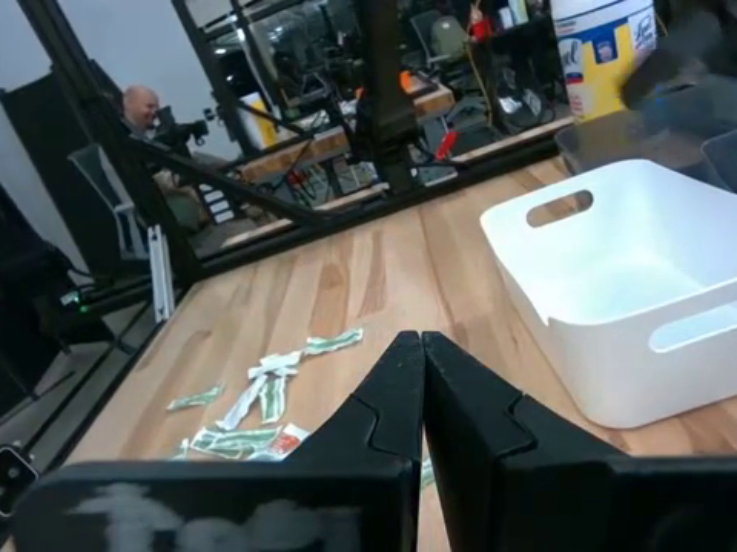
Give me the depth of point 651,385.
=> 25.6 cm or so.
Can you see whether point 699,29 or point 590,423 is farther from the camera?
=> The more distant is point 590,423.
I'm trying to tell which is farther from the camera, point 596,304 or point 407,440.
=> Point 596,304, I'd say.
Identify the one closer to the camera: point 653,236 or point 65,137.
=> Point 653,236 is closer.
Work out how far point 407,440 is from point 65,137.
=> My estimate is 408.2 cm.
